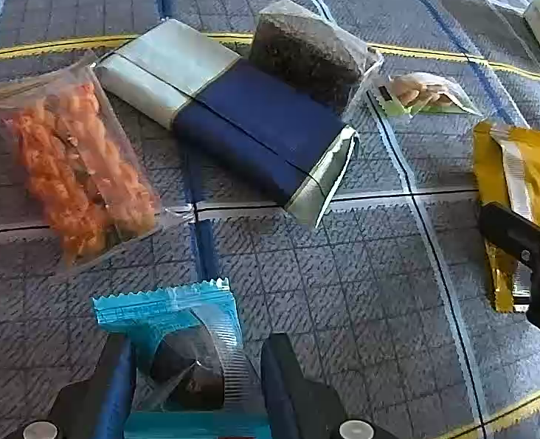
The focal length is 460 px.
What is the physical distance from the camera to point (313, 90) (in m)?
0.209

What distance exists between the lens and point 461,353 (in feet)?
0.573

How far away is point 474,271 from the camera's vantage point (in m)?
0.198

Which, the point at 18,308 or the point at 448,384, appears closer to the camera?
the point at 18,308

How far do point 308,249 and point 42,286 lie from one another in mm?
103

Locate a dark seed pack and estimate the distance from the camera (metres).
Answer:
[305,54], 0.199 metres

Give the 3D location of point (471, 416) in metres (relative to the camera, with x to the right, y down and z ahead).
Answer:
(0.085, 0.078, 0.161)

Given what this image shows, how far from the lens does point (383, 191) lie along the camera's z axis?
0.678 feet

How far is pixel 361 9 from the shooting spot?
290mm

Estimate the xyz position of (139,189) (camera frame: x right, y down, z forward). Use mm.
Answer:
(-46, -11, 156)

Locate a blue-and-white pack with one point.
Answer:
(246, 120)

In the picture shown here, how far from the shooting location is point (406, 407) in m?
0.157

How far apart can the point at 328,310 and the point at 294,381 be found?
0.078 meters

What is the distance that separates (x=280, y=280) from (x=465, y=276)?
0.296ft

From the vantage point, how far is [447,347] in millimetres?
174

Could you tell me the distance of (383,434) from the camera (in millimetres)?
77

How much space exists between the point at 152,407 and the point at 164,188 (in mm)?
95

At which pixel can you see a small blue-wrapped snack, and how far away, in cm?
[184, 356], 10.9 cm

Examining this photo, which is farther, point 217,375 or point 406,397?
point 406,397

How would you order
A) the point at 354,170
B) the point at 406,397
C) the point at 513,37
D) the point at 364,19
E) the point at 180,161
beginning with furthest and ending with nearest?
the point at 513,37 > the point at 364,19 > the point at 354,170 > the point at 180,161 > the point at 406,397

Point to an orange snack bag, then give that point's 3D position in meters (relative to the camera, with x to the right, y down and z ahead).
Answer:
(77, 164), at (-0.069, -0.020, 0.154)
